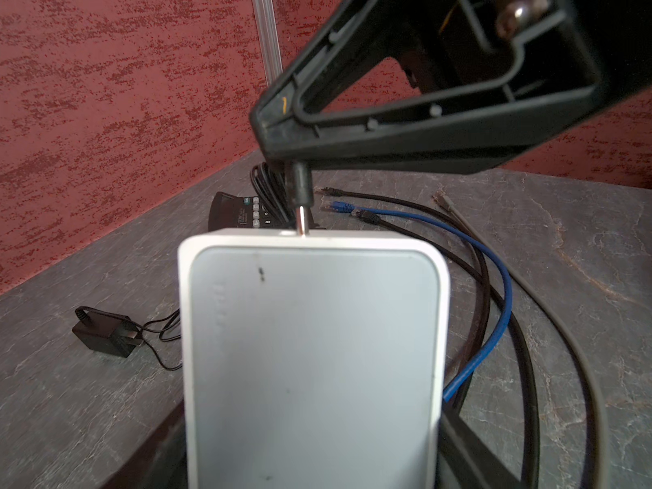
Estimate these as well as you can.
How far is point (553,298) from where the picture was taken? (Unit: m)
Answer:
Approx. 0.287 m.
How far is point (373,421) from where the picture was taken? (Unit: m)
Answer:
Approx. 0.074 m.
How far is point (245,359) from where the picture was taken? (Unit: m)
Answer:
Approx. 0.072 m.
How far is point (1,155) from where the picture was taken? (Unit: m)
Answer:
Approx. 0.338 m.
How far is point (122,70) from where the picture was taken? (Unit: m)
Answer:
Approx. 0.427 m.
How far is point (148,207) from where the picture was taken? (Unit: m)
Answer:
Approx. 0.520 m.
